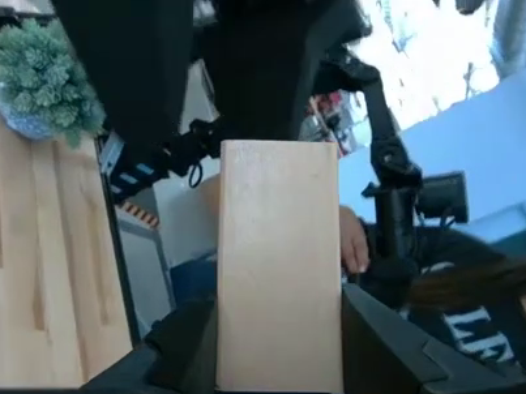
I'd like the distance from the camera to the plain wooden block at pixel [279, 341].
10.2 centimetres.

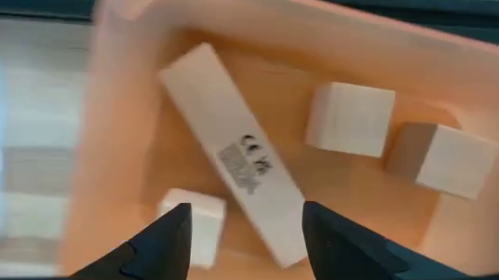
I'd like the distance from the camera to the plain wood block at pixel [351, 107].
14.4 centimetres.

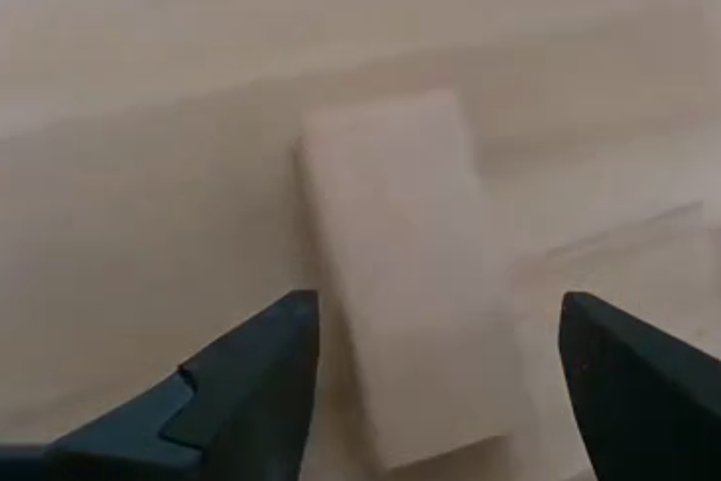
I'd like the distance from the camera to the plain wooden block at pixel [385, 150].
12.3 centimetres.

